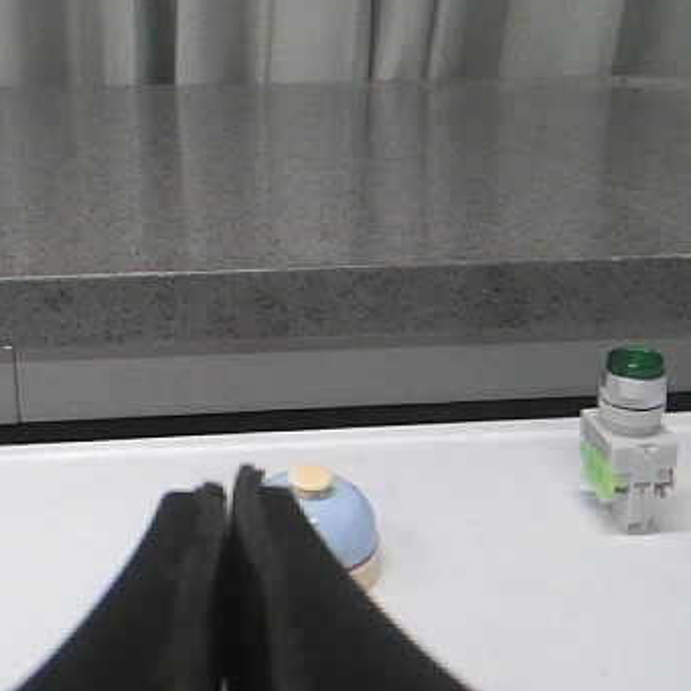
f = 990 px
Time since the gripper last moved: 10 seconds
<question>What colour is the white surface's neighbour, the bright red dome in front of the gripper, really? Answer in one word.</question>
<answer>Blue</answer>
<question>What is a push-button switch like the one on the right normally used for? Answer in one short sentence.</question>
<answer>It is pressed to control an electrical circuit, such as starting a machine.</answer>
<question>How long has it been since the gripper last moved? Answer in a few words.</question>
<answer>10 seconds</answer>
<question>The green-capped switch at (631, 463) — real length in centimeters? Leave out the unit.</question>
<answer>8.5</answer>
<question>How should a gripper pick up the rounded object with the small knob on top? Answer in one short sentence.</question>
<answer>Close the fingers gently around its rounded sides and lift it straight up.</answer>
